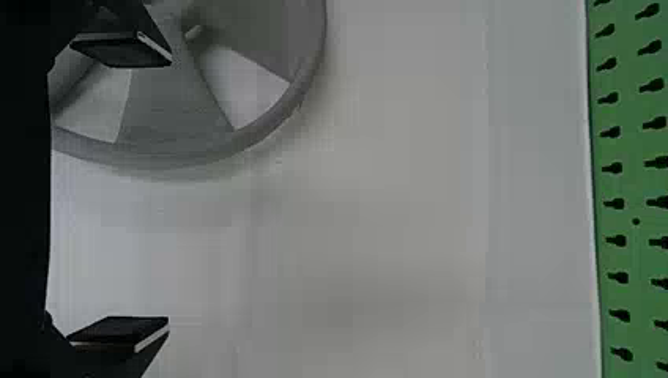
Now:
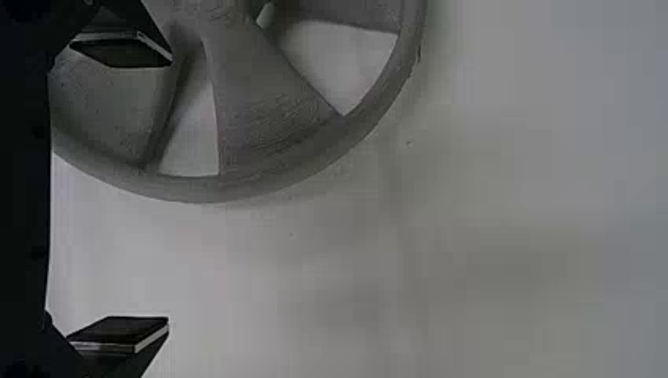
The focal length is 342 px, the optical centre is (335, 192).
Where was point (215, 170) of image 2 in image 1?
[112, 139]
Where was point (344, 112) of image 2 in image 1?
[236, 126]
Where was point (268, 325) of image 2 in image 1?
[124, 279]
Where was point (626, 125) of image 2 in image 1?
[420, 191]
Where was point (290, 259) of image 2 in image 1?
[159, 228]
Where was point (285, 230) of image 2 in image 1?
[161, 204]
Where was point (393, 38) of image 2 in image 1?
[286, 84]
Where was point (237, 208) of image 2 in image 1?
[122, 176]
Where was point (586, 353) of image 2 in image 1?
[361, 336]
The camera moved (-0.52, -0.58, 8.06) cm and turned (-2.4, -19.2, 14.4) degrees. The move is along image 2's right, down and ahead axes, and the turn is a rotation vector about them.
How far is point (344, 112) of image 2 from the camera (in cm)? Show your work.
Match in image 1: (236, 126)
Lens distortion: small
Without the rotation = (236, 126) rotated by (2.4, 19.2, -14.4) degrees = (337, 126)
Shift in y = 126 - 112 = 14 px
Pixels from centre = 126 - 192 = -66 px
Depth = (focal length * move down - pixels from centre * move ahead) / shift = (342 * (-0.58) - (-66) * 8.06) / 14 = (-198.36 - (-531.96)) / 14 = 333.6 / 14 = 23.8 cm
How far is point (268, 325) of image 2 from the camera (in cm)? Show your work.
Match in image 1: (124, 279)
Lens distortion: small
Without the rotation = (124, 279) rotated by (2.4, 19.2, -14.4) degrees = (281, 284)
Shift in y = 284 - 325 = -41 px
Pixels from centre = 284 - 192 = 92 px
Depth = (focal length * move down - pixels from centre * move ahead) / shift = (342 * (-0.58) - 92 * 8.06) / (-41) = (-198.36 - 741.52) / (-41) = -939.88 / (-41) = 22.9 cm
